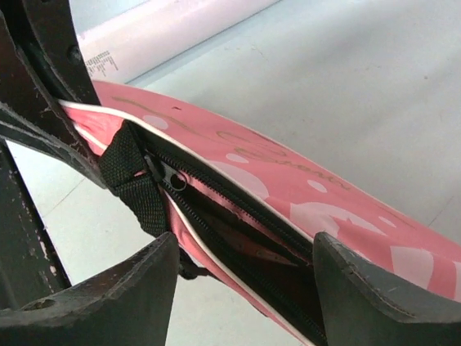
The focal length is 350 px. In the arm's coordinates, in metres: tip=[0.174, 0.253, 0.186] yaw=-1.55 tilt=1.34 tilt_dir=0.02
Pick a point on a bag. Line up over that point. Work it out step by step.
Bag: at (212, 184)
Where the gripper would land: (244, 251)
Error right in the image: about -0.013 m
Error up in the image: about 0.025 m
Image right, in the arm's axes = (cos(yaw), sin(yaw)) = (cos(-1.55), sin(-1.55)) = (0.021, -1.000)
Image up, in the arm's axes = (-sin(yaw), cos(yaw)) = (1.000, 0.021)
Move = error right * image right + error up * image up = -0.013 * (0.021, -1.000) + 0.025 * (1.000, 0.021) = (0.025, 0.014) m
Target = tip + move = (0.174, 0.253) + (0.025, 0.014) = (0.199, 0.267) m
Length of the move = sqrt(0.025^2 + 0.014^2) = 0.029 m
Lined up to begin with (within 0.02 m)? 0.029 >= 0.02, so no
